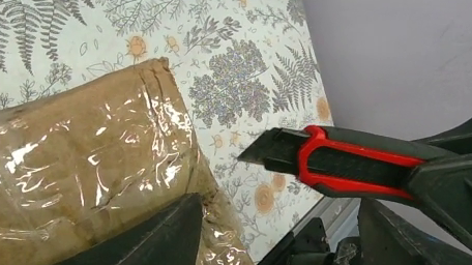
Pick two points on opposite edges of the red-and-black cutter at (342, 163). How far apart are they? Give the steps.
True span ~ 3.2 cm
Opposite edges: (336, 196), (349, 129)
Span in pixels = sqrt((349 - 336)**2 + (196 - 129)**2) = 68 px
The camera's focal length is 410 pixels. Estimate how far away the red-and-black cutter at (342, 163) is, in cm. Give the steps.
Depth = focal length * true span / span in pixels = 410 * 3.2 / 68 = 19.3 cm
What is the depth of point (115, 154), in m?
0.122
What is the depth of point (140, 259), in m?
0.088
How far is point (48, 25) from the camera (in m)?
0.319
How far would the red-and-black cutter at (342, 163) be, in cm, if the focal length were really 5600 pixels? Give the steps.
Depth = focal length * true span / span in pixels = 5600 * 3.2 / 68 = 263.5 cm
